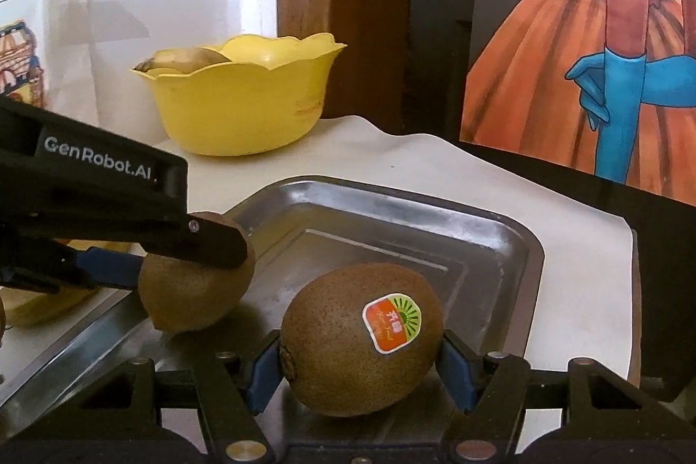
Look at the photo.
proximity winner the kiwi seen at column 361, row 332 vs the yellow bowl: the kiwi
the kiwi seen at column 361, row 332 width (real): 0.054 m
